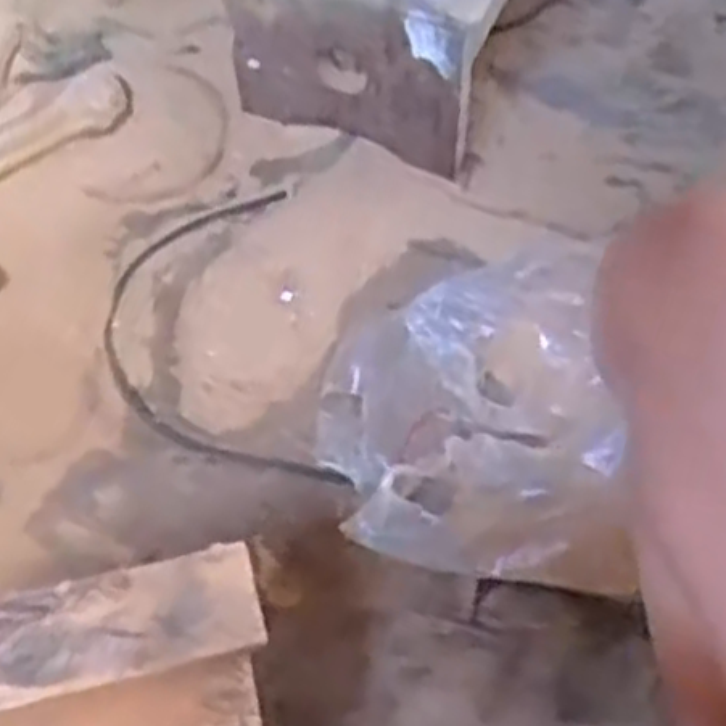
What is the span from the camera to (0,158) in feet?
3.117

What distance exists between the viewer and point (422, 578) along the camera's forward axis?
2.506 feet

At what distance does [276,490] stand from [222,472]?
0.043m

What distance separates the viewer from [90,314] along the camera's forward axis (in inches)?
35.72

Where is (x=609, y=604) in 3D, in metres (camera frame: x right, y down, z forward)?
(0.171, 0.167, 0.751)

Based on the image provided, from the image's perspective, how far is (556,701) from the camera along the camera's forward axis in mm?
731

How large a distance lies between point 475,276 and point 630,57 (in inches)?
14.05

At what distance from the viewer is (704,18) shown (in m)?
1.060

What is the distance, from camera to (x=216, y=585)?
600 millimetres

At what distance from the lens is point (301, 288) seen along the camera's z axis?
90.5cm

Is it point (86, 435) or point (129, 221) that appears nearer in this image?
point (86, 435)

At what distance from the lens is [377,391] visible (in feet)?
2.806

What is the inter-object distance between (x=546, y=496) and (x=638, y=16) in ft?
1.935

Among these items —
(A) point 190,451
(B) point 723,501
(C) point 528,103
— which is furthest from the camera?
(C) point 528,103

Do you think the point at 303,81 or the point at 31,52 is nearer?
the point at 303,81

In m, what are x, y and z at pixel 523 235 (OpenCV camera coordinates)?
(0.144, -0.114, 0.960)

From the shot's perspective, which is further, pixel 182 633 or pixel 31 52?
pixel 31 52

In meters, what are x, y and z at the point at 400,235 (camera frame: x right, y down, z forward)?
(0.033, -0.113, 0.956)

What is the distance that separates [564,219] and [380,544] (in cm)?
35.8

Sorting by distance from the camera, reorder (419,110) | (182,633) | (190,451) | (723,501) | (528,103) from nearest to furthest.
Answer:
1. (723,501)
2. (182,633)
3. (190,451)
4. (419,110)
5. (528,103)

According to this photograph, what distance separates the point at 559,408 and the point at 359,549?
0.193 meters

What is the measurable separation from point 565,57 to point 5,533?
2.290ft

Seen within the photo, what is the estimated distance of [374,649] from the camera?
0.751 m
